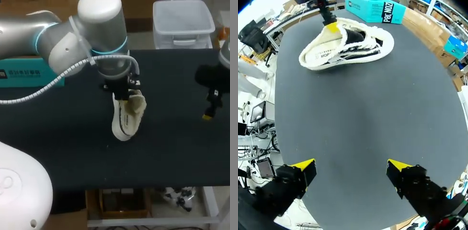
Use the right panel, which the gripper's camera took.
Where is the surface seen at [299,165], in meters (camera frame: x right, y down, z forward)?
(-0.052, 0.048, 0.079)

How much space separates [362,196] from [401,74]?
0.350 metres

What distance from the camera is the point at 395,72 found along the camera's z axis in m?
0.261

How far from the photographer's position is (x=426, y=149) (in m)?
0.208

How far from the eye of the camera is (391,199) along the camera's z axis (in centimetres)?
18.0

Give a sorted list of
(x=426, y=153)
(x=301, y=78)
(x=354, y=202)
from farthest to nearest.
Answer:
(x=301, y=78) > (x=426, y=153) > (x=354, y=202)

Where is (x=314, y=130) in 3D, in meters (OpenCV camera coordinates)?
(-0.093, 0.038, 0.228)

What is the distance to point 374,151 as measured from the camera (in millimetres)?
213

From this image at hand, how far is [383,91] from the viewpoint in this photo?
24.6cm

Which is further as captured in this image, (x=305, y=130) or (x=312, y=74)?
(x=312, y=74)

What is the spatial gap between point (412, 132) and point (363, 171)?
0.153m

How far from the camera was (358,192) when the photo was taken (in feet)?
0.624

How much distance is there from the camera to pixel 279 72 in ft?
0.918

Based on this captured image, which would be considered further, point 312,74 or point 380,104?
point 312,74

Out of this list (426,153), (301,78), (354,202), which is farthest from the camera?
(301,78)

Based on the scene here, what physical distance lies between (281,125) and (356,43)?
28.4 cm

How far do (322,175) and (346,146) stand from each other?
96mm

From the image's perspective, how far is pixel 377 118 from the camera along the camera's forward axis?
231 millimetres

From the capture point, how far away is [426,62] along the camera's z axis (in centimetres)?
27.8

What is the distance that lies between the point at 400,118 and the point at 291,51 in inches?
18.89

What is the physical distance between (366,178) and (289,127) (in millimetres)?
237

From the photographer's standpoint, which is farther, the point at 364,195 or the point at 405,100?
the point at 405,100

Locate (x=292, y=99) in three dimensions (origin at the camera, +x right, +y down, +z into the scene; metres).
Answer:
(-0.171, -0.046, 0.250)
